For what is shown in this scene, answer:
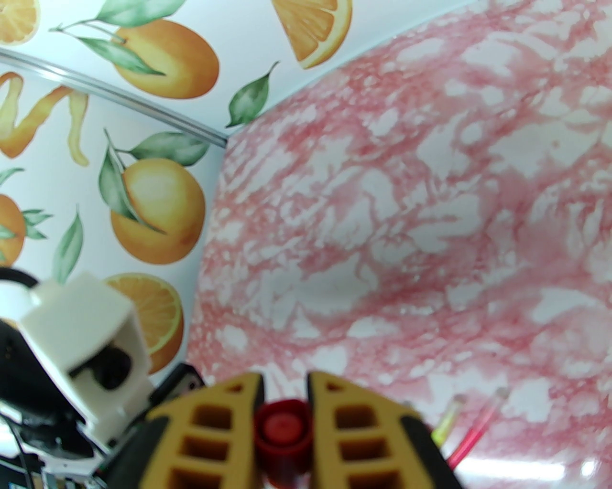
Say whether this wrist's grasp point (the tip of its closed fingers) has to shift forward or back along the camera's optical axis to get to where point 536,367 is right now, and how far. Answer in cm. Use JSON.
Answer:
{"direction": "forward", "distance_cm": 8.9}

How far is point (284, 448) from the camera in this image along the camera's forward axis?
0.060 m

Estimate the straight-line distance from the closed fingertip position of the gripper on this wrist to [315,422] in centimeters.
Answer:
3.0

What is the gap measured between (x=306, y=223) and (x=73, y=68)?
717 millimetres

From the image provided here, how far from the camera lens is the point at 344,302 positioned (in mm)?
375

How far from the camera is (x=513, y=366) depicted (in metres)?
0.198

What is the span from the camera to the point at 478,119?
28.7cm

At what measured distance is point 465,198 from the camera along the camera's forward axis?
0.285m

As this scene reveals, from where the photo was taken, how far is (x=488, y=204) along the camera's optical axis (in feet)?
0.861

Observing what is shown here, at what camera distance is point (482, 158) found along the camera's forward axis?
276 millimetres

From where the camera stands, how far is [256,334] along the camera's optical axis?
1.626 feet

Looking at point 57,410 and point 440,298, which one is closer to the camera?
point 57,410

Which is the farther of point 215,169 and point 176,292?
point 215,169

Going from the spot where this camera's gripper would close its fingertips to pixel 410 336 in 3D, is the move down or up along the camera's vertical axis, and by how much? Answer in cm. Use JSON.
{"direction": "down", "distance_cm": 5.9}

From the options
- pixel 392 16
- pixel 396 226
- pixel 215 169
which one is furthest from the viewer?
pixel 215 169

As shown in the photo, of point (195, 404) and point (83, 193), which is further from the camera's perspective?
point (83, 193)

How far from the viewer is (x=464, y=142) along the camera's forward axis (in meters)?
0.297

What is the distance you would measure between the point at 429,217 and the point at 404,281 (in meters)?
0.073

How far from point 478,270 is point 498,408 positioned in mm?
133

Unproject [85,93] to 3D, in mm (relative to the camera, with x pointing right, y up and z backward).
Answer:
(-533, 362, -645)

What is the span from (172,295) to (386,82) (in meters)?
0.684

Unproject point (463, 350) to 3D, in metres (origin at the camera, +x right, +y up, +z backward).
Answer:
(0.162, -0.111, -0.244)

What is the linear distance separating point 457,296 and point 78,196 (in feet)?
2.536

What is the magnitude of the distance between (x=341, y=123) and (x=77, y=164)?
0.619 meters

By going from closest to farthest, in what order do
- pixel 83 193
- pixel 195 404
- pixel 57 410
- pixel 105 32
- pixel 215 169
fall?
pixel 195 404, pixel 57 410, pixel 105 32, pixel 83 193, pixel 215 169

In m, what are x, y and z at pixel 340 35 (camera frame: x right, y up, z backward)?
(0.093, 0.345, -0.477)

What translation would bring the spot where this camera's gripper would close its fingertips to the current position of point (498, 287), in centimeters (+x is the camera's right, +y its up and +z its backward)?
(18.7, -0.2, -14.5)
